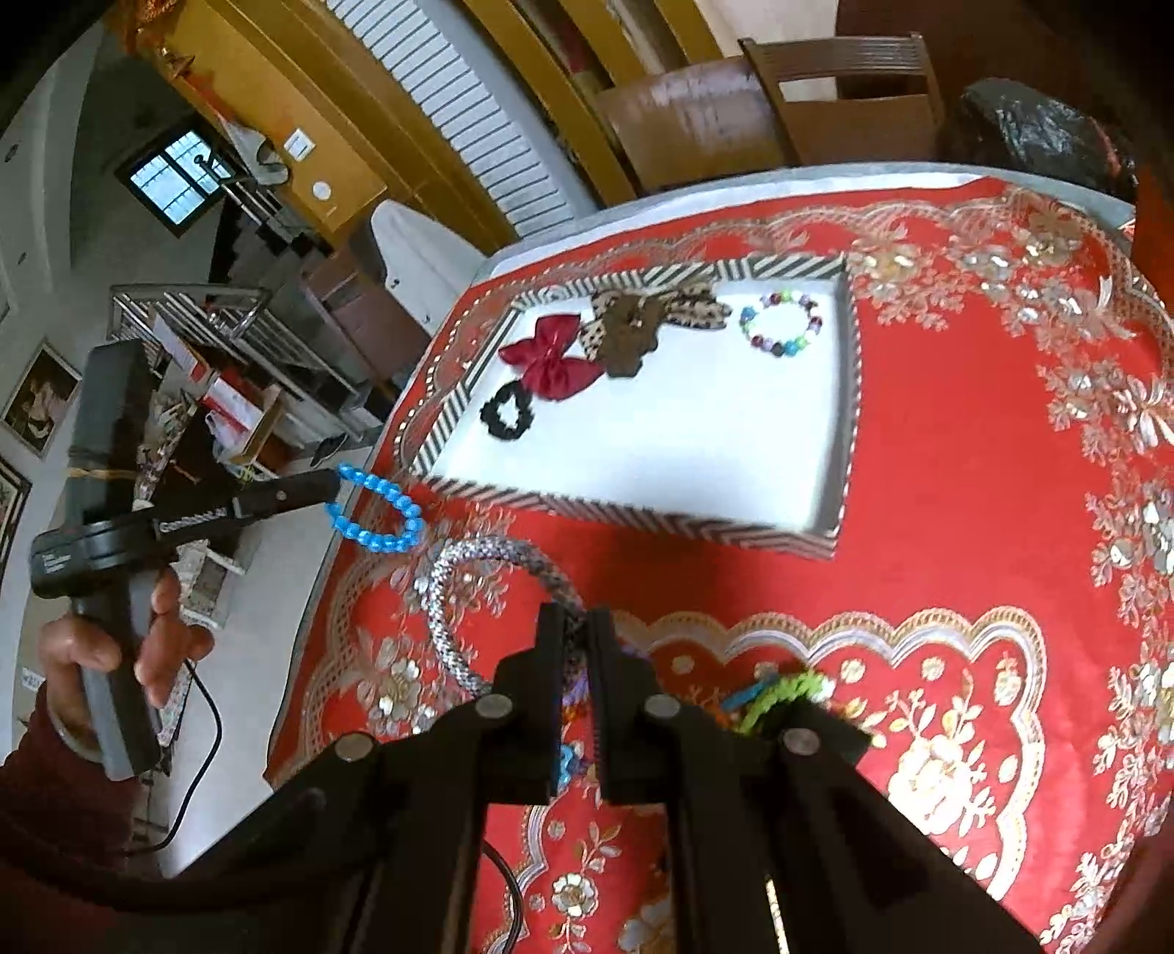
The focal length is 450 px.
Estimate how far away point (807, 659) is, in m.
0.190
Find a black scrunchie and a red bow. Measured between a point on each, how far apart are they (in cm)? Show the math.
Black scrunchie: pixel (491, 412), depth ≈ 40.3 cm
Red bow: pixel (552, 376), depth ≈ 37.1 cm
Difference across the image ≈ 6.2 cm
Depth difference = 40.3 - 37.1 = 3.2 cm
Straight-line distance = √(difference across the image² + depth difference²) = √(6.2² + 3.2²) = 7.0 cm
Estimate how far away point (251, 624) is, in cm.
204.8
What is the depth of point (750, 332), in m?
0.304
